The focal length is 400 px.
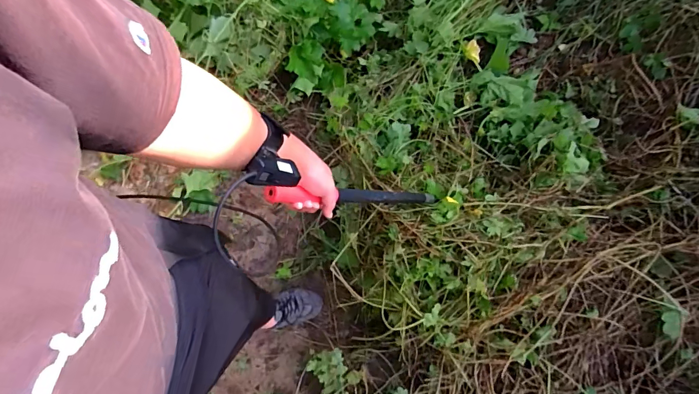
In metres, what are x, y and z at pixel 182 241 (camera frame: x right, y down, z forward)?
(-0.205, 0.055, 0.488)

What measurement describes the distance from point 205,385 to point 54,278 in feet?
1.552

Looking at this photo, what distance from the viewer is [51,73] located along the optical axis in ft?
0.725

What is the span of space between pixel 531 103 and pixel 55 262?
1.226 metres

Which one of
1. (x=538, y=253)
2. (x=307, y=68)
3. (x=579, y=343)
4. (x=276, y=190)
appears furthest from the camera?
(x=307, y=68)

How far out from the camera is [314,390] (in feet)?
3.656

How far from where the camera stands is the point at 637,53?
120.3cm

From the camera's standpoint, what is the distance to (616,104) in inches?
47.01

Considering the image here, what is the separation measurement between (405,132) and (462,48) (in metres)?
0.362

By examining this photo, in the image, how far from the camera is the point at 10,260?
165 mm

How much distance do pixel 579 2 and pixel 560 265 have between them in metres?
0.964

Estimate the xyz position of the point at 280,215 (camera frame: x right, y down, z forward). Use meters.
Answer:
(-0.240, 0.064, 1.381)

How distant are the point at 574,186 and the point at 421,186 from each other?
354mm

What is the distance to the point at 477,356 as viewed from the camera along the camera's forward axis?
3.203 feet

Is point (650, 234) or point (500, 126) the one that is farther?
point (500, 126)

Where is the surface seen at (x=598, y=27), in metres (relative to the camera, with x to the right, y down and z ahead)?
(0.792, -0.540, 1.269)

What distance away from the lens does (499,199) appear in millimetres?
893

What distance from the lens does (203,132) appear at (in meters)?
0.403

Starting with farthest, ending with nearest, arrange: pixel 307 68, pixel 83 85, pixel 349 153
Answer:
pixel 307 68
pixel 349 153
pixel 83 85

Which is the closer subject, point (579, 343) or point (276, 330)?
point (579, 343)

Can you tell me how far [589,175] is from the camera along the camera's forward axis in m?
0.935

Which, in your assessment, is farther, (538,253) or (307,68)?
(307,68)

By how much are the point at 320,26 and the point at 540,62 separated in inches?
30.71
